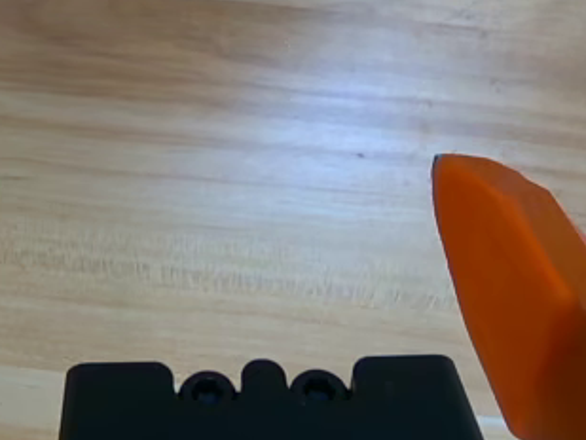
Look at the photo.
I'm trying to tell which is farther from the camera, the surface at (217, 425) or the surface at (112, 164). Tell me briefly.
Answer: the surface at (112, 164)
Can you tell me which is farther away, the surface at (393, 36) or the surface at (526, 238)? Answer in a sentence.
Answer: The surface at (393, 36) is more distant.
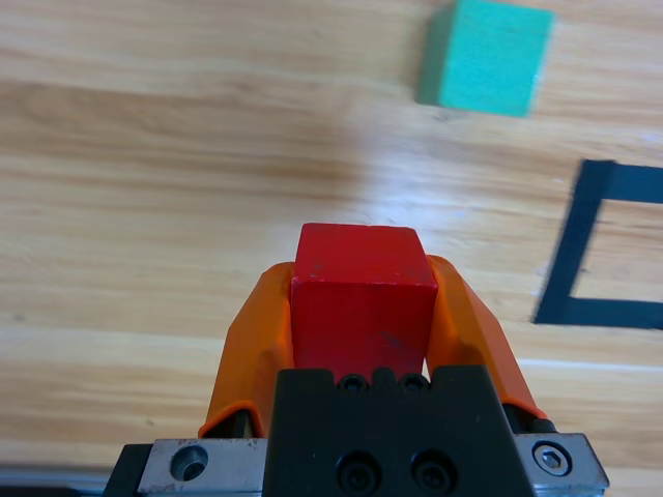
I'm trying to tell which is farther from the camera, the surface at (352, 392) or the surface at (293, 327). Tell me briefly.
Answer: the surface at (293, 327)
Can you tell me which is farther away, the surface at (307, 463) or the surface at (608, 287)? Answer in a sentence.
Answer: The surface at (608, 287) is more distant.
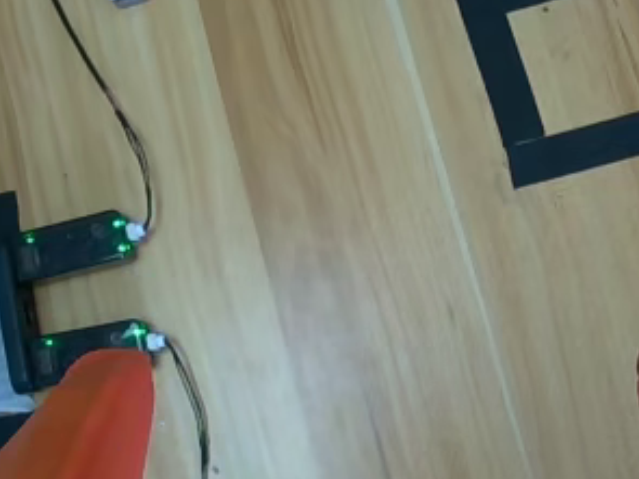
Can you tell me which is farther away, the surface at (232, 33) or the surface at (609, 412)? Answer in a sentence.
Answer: The surface at (232, 33) is more distant.
